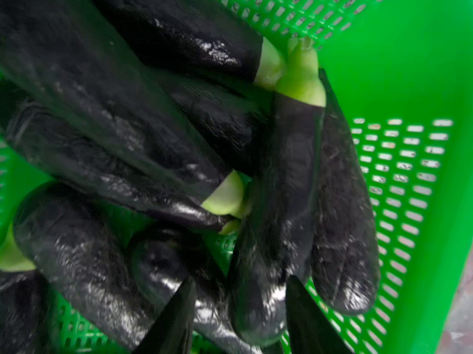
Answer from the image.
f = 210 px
Input: how far r the fingers from the dark long eggplant at x=37, y=26
A rough figure will do.
Output: The dark long eggplant at x=37, y=26 is 117 millimetres away.
Input: What would it take, sideways and vertically, for the arm to point at the green basket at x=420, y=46? A rough figure will do.
Output: 93 millimetres right and 91 millimetres up, roughly.
Input: Moving forward 40 millimetres along where it's aimed, does the hand stay short of the green basket? (Y/N)
Output: Y
